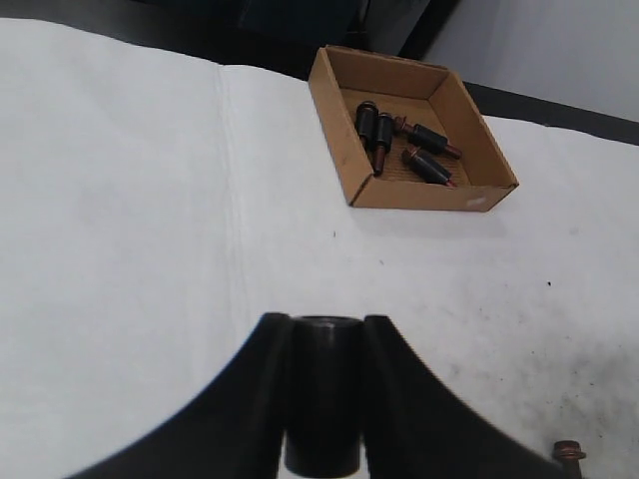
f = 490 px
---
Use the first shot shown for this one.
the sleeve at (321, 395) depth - 4.3 inches.
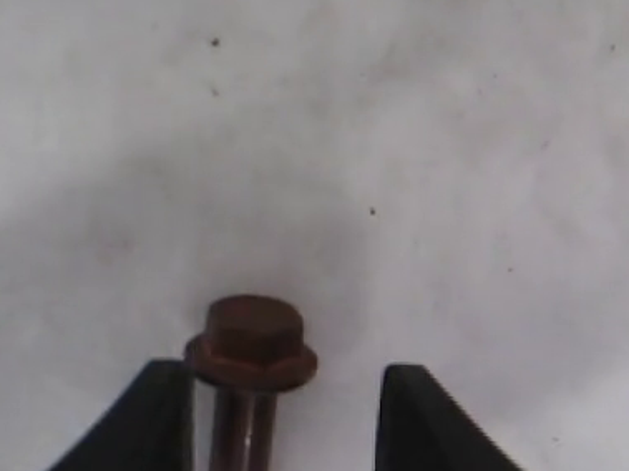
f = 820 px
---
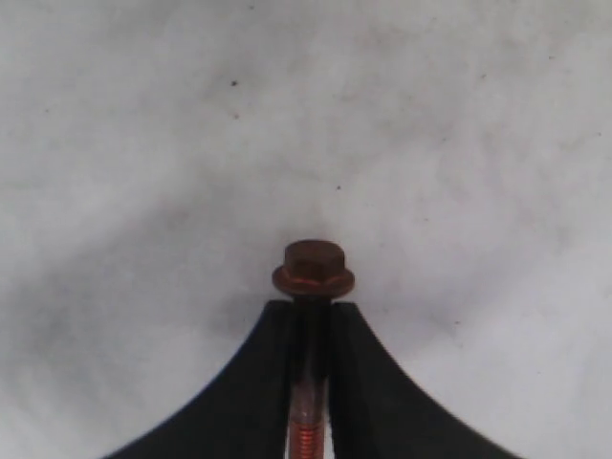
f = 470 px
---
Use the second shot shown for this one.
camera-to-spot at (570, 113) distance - 5.6 inches.
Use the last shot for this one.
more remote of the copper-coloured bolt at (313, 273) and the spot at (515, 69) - The spot at (515, 69).
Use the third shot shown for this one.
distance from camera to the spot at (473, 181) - 5.4 inches.
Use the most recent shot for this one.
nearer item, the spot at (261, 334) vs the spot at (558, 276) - The spot at (261, 334).
